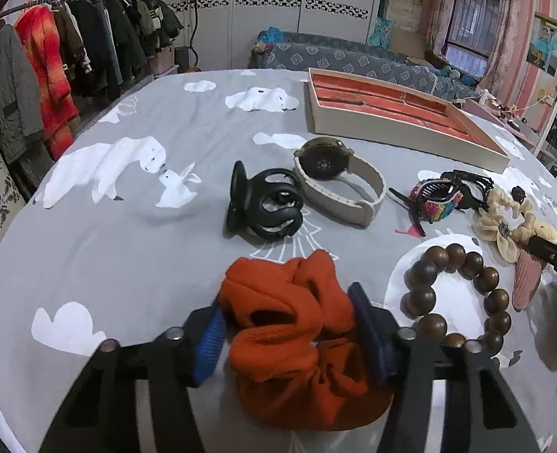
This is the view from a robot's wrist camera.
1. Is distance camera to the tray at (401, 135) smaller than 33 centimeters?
yes
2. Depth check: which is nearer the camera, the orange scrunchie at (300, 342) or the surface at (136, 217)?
The orange scrunchie at (300, 342), by the look of it.
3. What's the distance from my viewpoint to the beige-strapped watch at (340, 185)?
Depth: 20.3 centimeters.
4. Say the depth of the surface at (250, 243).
Estimated at 15.7 centimeters.
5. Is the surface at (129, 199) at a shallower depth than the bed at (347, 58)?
yes
